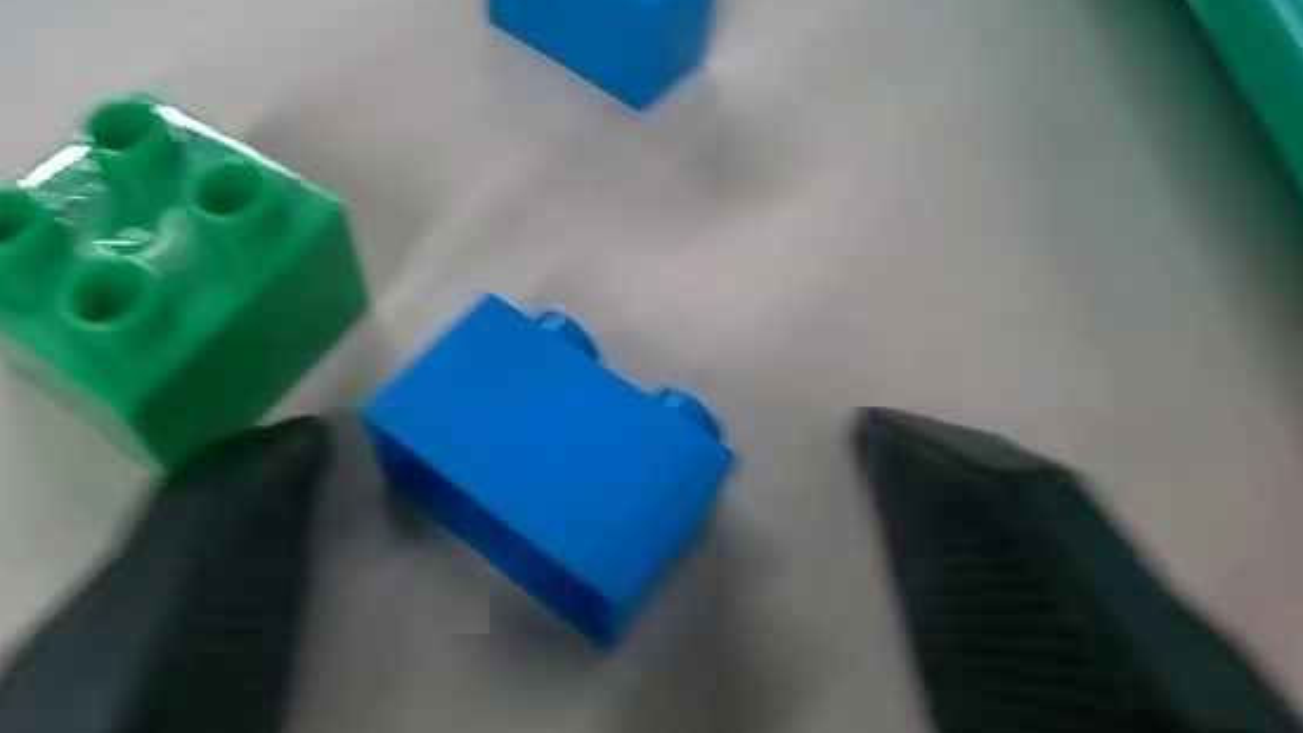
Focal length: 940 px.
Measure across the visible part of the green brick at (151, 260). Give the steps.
True span ≈ 3.6 cm
Edge pixels: (51, 160), (283, 392)
Span in the image = √((283 − 51)² + (392 − 160)²) = 328 px
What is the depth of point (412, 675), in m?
0.093
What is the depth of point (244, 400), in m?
0.104
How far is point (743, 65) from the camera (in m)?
0.141
